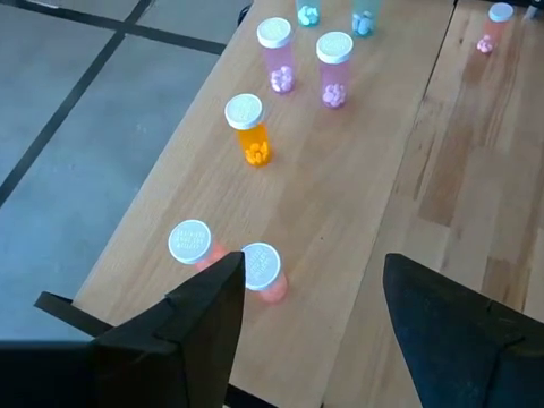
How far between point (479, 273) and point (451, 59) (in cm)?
30.0

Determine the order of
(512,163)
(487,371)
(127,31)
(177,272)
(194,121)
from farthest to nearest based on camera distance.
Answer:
(127,31), (512,163), (194,121), (177,272), (487,371)

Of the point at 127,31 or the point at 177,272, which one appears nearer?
the point at 177,272

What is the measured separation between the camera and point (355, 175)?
0.286 meters

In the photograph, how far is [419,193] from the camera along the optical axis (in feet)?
1.397

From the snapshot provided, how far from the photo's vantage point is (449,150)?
17.41 inches

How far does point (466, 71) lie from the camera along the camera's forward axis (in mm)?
485

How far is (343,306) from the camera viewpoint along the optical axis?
0.247 m

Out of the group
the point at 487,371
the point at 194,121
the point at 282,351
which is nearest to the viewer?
the point at 487,371

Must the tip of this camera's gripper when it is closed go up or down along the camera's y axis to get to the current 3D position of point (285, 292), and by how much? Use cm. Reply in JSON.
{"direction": "down", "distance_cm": 4.2}

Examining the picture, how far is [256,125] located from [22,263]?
1.529 meters

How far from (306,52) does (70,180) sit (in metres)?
1.482

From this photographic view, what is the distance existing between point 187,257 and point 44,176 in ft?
5.385

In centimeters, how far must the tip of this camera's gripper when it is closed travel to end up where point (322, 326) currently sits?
15.0

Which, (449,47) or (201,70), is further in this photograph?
(201,70)

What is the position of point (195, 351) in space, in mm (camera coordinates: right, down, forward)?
(-13, 24, 61)

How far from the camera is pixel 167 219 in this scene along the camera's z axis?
29.5 centimetres

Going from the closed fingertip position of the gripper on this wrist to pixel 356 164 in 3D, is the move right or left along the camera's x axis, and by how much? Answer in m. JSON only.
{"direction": "right", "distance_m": 0.052}

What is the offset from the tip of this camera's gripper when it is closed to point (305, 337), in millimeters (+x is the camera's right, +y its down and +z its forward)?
(8, 69, 134)

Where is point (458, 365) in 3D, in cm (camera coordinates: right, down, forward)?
(3.6, 3.2, 6.9)

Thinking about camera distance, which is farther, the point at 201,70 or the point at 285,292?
the point at 201,70

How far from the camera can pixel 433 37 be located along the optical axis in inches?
13.00

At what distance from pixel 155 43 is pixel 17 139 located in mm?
768

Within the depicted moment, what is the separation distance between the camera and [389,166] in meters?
0.285

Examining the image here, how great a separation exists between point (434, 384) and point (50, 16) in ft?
8.277

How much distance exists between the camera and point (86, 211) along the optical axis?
1.474 m

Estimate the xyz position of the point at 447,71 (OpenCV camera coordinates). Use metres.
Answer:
(0.239, -0.181, 0.490)
